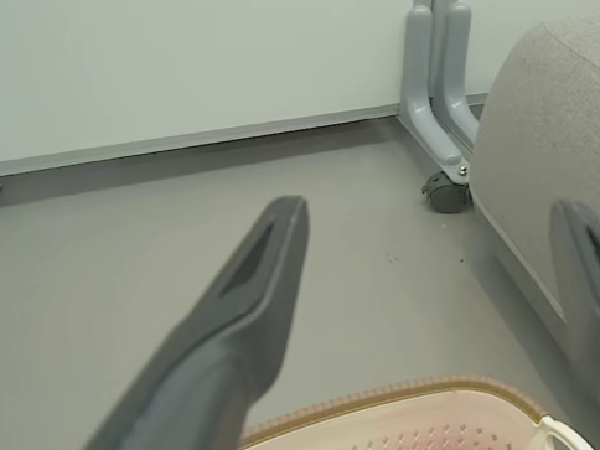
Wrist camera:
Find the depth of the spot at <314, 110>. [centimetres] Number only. 90.6
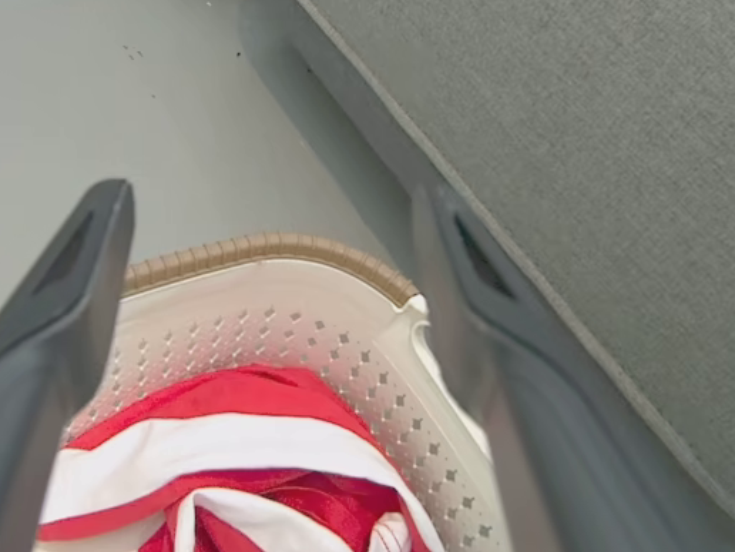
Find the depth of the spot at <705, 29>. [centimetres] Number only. 28.0
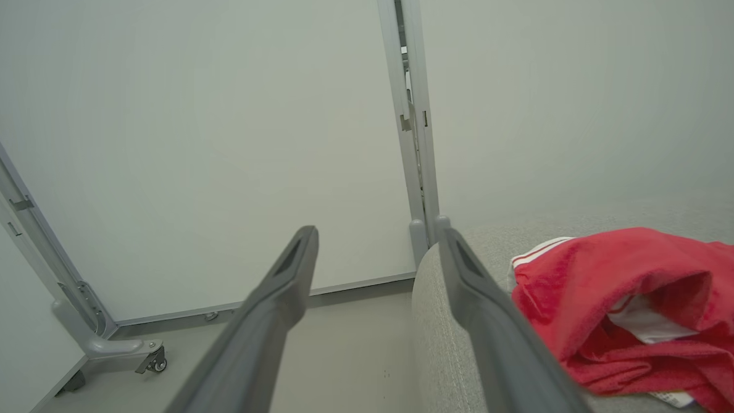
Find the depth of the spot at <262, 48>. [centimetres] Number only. 63.9
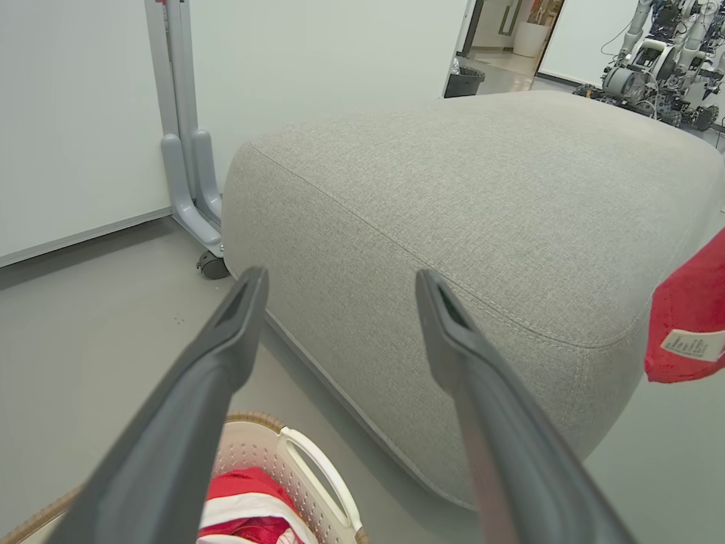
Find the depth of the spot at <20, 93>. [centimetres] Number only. 48.6
